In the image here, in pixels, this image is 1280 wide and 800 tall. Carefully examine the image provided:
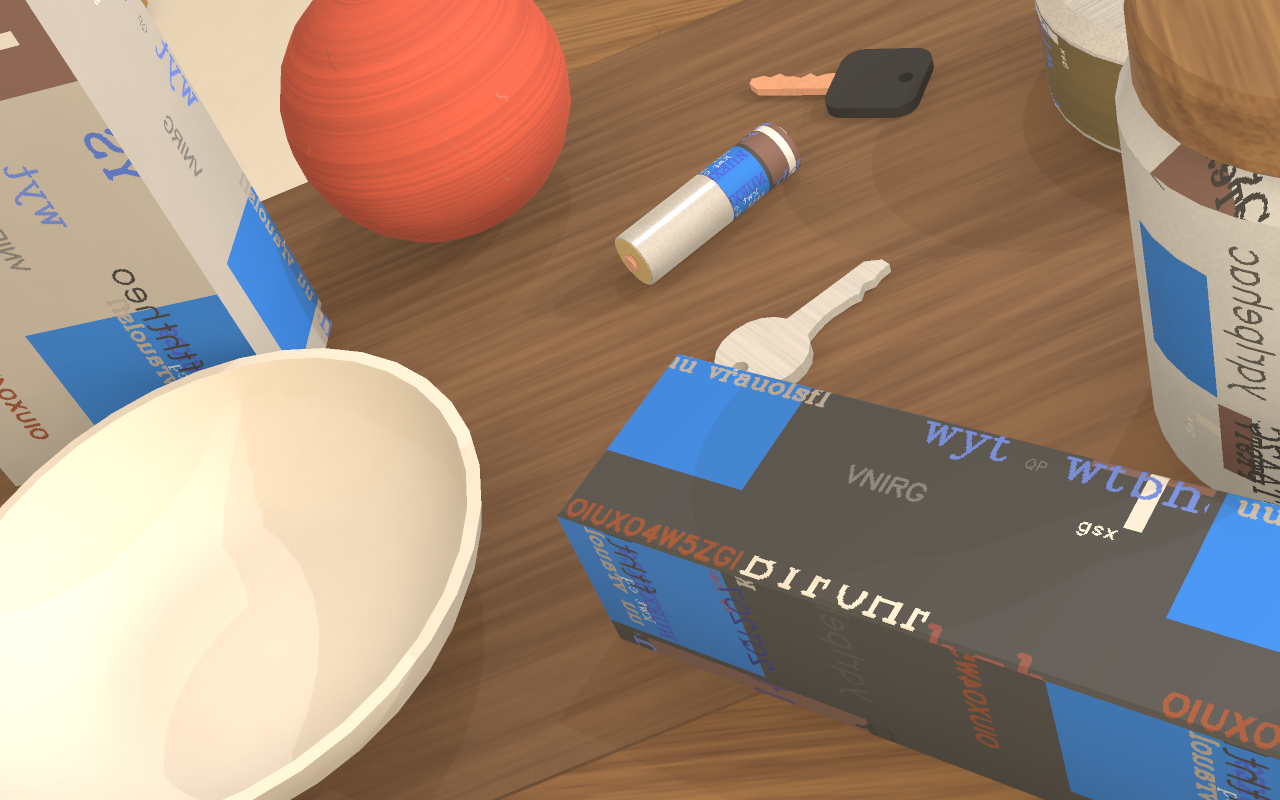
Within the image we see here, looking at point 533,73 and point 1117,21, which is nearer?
point 1117,21

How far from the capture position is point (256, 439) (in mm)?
388

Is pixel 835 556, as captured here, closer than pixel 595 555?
Yes

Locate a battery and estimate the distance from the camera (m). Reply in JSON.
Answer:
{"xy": [708, 202], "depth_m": 0.404}

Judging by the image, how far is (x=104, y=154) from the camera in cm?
34.9

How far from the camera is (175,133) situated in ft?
1.218

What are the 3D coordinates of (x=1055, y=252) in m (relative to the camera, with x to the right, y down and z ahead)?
(0.093, -0.033, 0.373)

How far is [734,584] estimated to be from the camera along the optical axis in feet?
0.943

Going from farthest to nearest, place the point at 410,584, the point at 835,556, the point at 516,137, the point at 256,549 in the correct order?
the point at 516,137
the point at 256,549
the point at 410,584
the point at 835,556

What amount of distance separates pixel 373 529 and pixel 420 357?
0.196 feet

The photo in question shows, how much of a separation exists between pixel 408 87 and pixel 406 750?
0.154m

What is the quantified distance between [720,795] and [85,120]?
0.612 ft

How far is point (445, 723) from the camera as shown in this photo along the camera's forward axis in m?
0.334

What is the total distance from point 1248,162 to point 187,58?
2490 mm

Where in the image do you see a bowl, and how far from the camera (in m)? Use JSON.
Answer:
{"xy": [232, 580], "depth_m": 0.375}

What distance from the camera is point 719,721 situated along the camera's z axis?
31.6 cm

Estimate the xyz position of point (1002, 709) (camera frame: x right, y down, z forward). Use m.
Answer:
(0.058, 0.050, 0.267)

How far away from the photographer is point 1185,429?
30.6 centimetres

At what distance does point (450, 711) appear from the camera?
33.5cm
